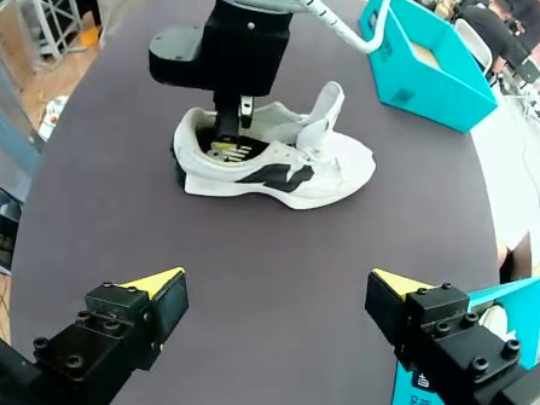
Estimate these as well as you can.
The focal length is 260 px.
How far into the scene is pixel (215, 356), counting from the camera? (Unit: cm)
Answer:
28.6 cm.
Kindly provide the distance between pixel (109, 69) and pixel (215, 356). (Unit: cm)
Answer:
54.4 cm.
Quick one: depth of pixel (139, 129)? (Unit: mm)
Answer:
365 mm.
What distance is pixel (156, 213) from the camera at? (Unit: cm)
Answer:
33.1 cm.
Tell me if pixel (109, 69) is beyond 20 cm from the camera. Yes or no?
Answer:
Yes.
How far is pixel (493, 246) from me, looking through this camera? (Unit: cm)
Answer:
42.5 cm.
